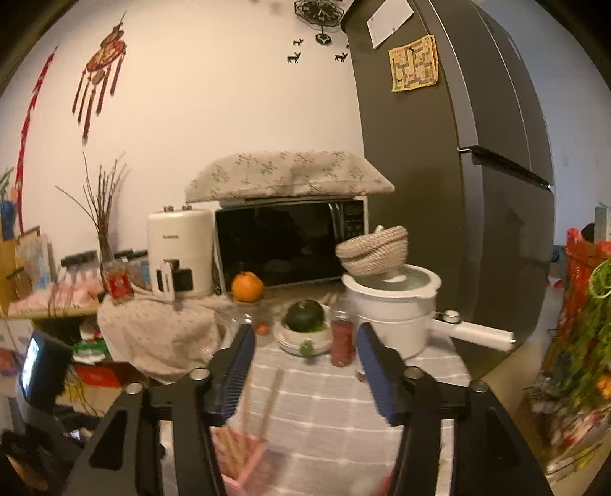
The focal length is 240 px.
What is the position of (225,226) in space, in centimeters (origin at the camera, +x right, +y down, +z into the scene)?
(-22.2, -11.6, 60.8)

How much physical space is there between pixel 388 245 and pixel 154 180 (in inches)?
36.30

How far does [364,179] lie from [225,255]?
456 millimetres

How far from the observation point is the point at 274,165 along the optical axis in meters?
0.587

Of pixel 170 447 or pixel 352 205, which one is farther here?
pixel 352 205

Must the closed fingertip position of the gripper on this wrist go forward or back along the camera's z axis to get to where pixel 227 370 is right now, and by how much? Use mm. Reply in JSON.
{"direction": "back", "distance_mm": 53}

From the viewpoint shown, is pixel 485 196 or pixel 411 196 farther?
pixel 411 196

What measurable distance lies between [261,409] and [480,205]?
0.671m

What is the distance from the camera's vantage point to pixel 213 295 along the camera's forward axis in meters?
0.735

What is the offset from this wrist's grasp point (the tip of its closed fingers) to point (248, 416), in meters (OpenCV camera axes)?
(-0.110, 0.237, 0.233)

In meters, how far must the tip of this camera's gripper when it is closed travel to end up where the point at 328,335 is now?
0.420

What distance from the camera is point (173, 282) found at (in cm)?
61.5

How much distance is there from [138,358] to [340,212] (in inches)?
32.24

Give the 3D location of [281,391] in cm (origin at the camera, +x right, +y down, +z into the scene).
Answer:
(-5.3, 25.1, 43.3)

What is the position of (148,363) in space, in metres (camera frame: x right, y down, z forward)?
(-0.531, 0.319, 0.610)

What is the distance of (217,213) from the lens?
1.950ft

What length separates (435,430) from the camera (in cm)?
4.7

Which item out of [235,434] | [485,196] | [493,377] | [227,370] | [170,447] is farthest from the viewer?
[493,377]

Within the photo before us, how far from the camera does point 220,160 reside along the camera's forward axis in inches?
21.61

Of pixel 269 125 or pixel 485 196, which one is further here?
pixel 269 125

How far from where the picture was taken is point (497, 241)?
19.32 inches

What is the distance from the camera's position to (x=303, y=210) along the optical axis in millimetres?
652

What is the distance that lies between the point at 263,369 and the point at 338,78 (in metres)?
1.227

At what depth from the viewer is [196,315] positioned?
64.7 centimetres

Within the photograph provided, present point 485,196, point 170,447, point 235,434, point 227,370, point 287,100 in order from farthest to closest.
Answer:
point 287,100 → point 485,196 → point 170,447 → point 235,434 → point 227,370

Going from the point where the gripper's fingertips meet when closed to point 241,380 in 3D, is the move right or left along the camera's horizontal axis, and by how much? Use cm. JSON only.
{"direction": "left", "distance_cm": 2.7}

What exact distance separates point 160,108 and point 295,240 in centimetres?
86.7
